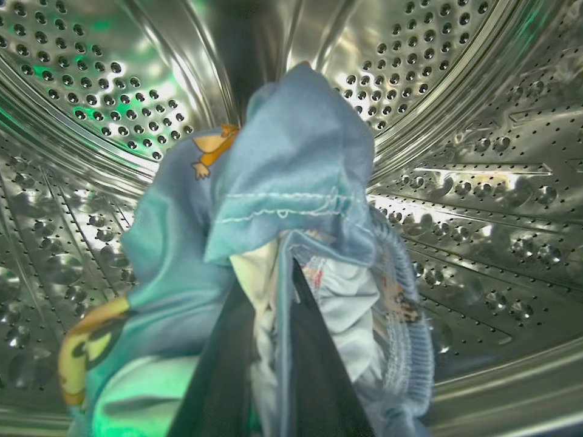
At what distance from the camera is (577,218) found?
0.665ft

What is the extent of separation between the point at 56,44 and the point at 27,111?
0.071 m

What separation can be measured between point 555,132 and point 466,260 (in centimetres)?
11.7

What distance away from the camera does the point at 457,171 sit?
0.946ft

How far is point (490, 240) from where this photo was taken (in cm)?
24.6

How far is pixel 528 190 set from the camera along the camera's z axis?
235 mm

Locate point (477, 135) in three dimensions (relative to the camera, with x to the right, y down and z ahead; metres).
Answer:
(0.173, -0.078, 0.284)

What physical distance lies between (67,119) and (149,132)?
77 mm

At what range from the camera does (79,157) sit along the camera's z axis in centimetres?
28.6

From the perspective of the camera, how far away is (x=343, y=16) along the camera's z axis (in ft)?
0.825

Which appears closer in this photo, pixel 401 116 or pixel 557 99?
pixel 557 99

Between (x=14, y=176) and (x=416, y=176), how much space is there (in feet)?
1.236

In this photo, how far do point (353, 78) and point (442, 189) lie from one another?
0.459ft

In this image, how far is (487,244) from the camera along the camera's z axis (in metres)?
0.246

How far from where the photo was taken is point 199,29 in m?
0.232

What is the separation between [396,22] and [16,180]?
1.175 feet

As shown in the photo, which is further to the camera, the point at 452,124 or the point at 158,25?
the point at 452,124

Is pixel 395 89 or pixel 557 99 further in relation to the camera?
pixel 395 89

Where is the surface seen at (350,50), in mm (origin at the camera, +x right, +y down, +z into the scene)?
(54, -157, 278)

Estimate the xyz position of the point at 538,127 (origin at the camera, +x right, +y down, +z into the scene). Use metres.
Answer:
(0.195, -0.072, 0.238)

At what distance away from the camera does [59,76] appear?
0.842 ft
